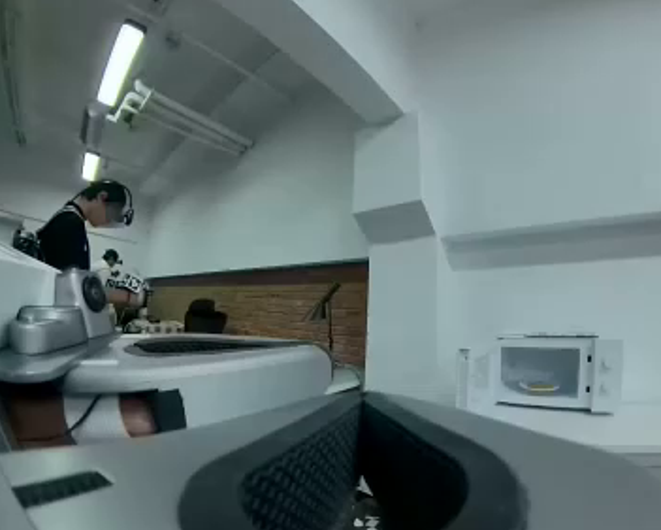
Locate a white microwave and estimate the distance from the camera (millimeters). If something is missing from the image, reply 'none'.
(558, 374), 908 millimetres

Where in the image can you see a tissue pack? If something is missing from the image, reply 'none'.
none

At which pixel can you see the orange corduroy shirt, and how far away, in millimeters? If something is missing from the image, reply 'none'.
none

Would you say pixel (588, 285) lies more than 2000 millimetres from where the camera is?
No.

